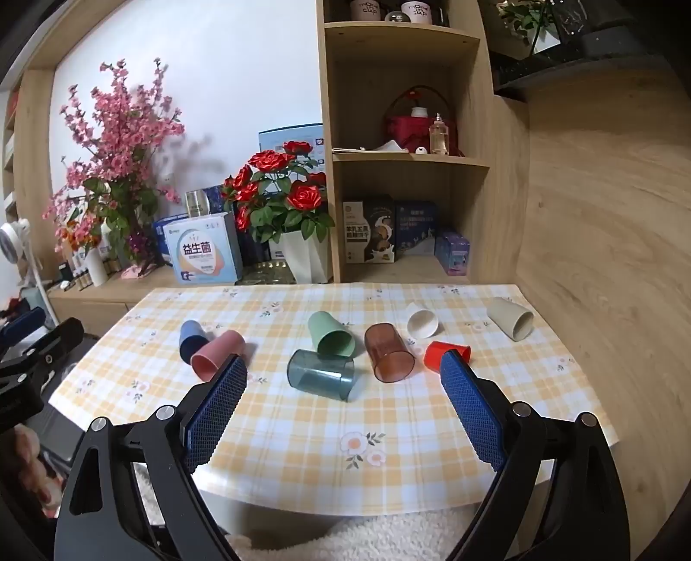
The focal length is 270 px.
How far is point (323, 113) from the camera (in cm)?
53.5
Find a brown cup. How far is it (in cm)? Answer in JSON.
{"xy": [392, 361], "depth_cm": 40.7}
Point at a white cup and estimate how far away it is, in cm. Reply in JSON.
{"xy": [423, 324], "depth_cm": 52.8}
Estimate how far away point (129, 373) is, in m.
0.428
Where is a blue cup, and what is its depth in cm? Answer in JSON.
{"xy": [193, 338], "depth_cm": 46.1}
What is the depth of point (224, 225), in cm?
77.8
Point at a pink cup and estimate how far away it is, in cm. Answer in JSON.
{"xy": [212, 355], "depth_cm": 40.2}
